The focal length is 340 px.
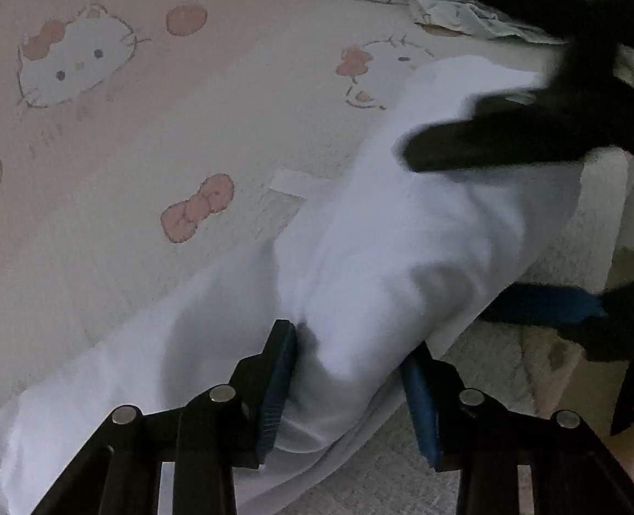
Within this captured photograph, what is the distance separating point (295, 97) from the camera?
231mm

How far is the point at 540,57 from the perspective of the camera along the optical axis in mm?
224

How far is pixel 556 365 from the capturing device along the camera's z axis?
116 millimetres

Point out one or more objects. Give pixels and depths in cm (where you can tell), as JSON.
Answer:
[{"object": "white garment", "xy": [405, 225]}, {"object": "cartoon-cat printed bed cover", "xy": [105, 100], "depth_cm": 29.6}, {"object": "patterned cloth", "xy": [438, 1], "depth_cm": 25.9}]

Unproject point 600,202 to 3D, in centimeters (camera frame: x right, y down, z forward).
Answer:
(17.4, -3.1, 15.1)

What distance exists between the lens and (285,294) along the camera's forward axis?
0.468 ft

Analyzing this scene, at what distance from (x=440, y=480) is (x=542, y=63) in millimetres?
327

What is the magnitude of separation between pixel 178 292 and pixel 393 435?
0.119 m

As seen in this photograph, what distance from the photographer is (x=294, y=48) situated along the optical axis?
278mm

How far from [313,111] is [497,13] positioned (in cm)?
23.0

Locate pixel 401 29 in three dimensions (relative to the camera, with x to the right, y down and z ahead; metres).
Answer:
(0.081, -0.229, 0.274)

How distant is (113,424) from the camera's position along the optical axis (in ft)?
0.226

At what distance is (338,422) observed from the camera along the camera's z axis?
109 mm

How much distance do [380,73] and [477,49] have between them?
10.5 centimetres

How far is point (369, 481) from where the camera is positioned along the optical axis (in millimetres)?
110

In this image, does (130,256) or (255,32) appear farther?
(255,32)

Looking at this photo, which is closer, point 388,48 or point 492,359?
point 492,359

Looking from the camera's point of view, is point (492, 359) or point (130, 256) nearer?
point (492, 359)
